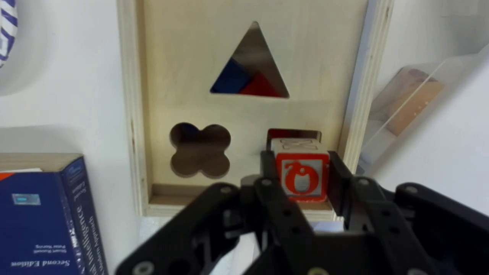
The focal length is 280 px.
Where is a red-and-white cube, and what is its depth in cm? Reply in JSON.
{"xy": [302, 179], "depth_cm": 15.7}
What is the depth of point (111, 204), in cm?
33.3
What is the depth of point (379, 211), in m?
0.098
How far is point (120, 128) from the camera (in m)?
0.300
